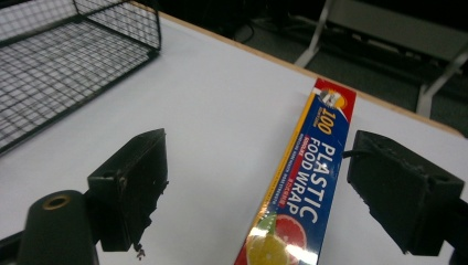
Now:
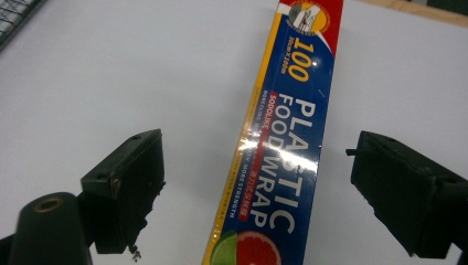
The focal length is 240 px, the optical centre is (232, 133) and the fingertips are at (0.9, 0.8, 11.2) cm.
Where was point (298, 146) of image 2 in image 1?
[322, 170]
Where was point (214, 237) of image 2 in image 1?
[260, 213]
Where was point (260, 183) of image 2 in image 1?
[295, 187]
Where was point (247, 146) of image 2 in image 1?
[287, 163]
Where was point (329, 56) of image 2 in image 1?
[345, 123]
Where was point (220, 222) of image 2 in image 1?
[265, 205]
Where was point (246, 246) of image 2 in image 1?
[282, 224]
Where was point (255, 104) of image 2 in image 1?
[294, 140]
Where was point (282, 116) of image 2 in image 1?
[312, 150]
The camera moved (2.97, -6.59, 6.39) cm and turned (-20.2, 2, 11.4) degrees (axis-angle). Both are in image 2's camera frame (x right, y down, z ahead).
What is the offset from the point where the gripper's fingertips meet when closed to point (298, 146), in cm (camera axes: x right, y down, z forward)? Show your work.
Match in image 1: (322, 170)
Lens distortion: small
Without the rotation = (322, 170) rotated by (20.2, -2, -11.4) degrees = (311, 67)
Shift in y = 67 - 146 = -79 px
Pixels from centre = 67 - 133 = -66 px
Depth = (focal length * move down - pixels from centre * move ahead) / shift = (240 * (-6.59) - (-66) * 6.39) / (-79) = (-1581.6 - (-421.74)) / (-79) = -1159.86 / (-79) = 14.7 cm
Right of the camera = (x - centre x) * depth / focal length = (298 - 232) * 14.7 / 240 = 4.0 cm
Down from the camera = (y - centre y) * depth / focal length = (146 - 133) * 14.7 / 240 = 0.8 cm
From the fingertips = (right, down, depth) - fingertips = (4.0, 0.8, 14.7) - (0.9, 0.8, 11.2) = (3.1, 0.0, 3.5) cm
Would the fingertips close on that exact spot? no
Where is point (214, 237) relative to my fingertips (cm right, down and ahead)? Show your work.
Match in image 1: (260, 213)
Lens distortion: small
Without the rotation = (260, 213) rotated by (20.2, -2, -11.4) degrees = (257, 120)
Shift in y = 120 - 237 = -117 px
Pixels from centre = 120 - 133 = -13 px
Depth = (focal length * move down - pixels from centre * move ahead) / shift = (240 * (-6.59) - (-13) * 6.39) / (-117) = (-1581.6 - (-83.07)) / (-117) = -1498.53 / (-117) = 12.8 cm
Right of the camera = (x - centre x) * depth / focal length = (214 - 232) * 12.8 / 240 = -1.0 cm
Down from the camera = (y - centre y) * depth / focal length = (237 - 133) * 12.8 / 240 = 5.5 cm
From the fingertips = (right, down, depth) - fingertips = (-1.0, 5.5, 12.8) - (0.9, 0.8, 11.2) = (-1.9, 4.7, 1.6) cm
Would the fingertips close on that exact spot? no
